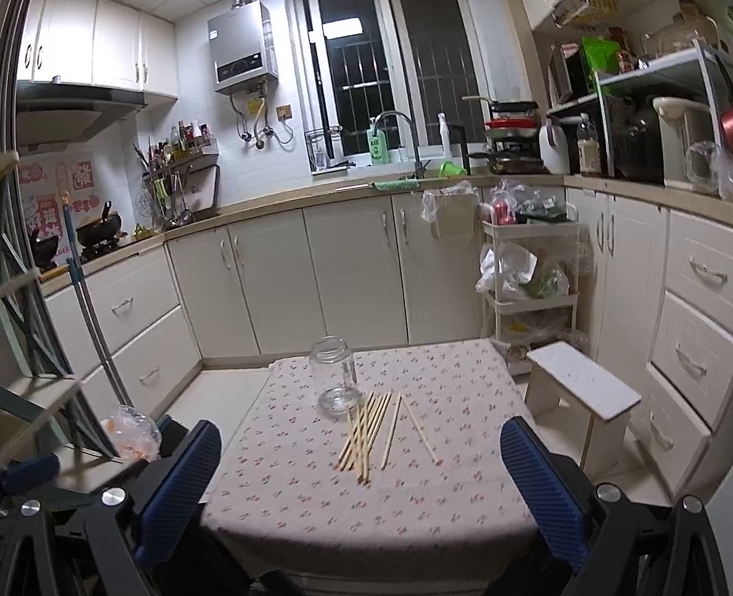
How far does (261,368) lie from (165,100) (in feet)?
6.072

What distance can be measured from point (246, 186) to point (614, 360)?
82.23 inches

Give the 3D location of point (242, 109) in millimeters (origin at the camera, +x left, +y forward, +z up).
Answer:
(747, 1797, 1174)

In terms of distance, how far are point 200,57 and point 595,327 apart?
2643 millimetres

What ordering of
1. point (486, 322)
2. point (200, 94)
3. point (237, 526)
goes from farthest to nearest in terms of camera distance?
point (200, 94), point (486, 322), point (237, 526)

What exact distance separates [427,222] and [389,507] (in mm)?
1143

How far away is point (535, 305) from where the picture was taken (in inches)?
45.96

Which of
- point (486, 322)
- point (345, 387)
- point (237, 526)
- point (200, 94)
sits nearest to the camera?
point (237, 526)

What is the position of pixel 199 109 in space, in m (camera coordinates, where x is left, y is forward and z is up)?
(1.060, 1.792, 1.244)

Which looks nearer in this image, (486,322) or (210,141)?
(486,322)

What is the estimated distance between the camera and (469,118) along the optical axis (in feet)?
6.240

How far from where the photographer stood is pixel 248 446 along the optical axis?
21.31 inches

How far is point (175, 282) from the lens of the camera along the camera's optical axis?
1.610 m

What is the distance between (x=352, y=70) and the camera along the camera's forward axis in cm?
184.6

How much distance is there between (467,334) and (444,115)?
130.9cm

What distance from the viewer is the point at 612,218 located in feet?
3.051

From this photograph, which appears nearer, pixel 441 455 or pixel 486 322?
pixel 441 455

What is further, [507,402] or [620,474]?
[620,474]

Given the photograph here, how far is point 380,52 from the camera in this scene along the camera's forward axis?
5.861 ft

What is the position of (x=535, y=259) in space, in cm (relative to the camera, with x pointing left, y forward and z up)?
(-58.4, 109.0, 14.4)

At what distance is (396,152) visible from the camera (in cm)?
191.3

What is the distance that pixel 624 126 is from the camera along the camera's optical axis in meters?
0.926

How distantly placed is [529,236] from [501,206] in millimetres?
142
